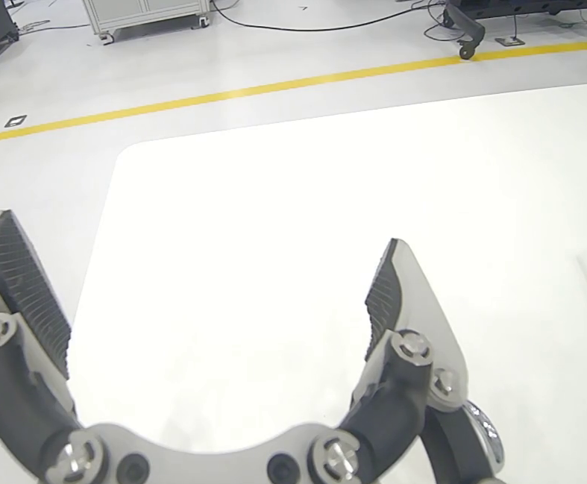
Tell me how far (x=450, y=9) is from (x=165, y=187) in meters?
2.31

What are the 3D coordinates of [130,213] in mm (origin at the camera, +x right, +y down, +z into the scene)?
(-173, -30, 358)

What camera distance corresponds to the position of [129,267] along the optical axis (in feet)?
1.03

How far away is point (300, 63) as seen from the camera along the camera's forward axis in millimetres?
2139

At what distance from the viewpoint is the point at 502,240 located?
33.5cm

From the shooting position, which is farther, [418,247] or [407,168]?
[407,168]

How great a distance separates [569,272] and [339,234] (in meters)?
0.18

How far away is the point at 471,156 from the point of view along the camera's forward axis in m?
0.41

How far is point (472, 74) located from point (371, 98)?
1.736ft

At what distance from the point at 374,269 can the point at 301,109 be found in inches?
64.65

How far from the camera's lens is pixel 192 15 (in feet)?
9.48

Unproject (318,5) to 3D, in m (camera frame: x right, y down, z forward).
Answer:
(0.211, -1.848, 2.770)

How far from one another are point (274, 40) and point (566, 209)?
2.47 meters

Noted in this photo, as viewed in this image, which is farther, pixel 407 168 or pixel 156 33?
pixel 156 33

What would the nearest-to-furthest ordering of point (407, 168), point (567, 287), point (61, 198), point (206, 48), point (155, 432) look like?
point (155, 432)
point (567, 287)
point (407, 168)
point (61, 198)
point (206, 48)

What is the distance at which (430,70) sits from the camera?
197.1 centimetres

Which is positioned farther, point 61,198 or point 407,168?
point 61,198

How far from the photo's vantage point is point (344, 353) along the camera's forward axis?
27.0 cm

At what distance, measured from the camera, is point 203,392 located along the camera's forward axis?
248 mm

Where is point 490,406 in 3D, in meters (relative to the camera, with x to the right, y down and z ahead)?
(0.123, 0.103, 0.250)

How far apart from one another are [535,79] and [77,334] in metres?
2.24

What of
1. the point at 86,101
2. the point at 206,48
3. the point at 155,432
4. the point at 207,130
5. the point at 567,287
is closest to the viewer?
the point at 155,432

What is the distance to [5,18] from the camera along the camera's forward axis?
2.88m
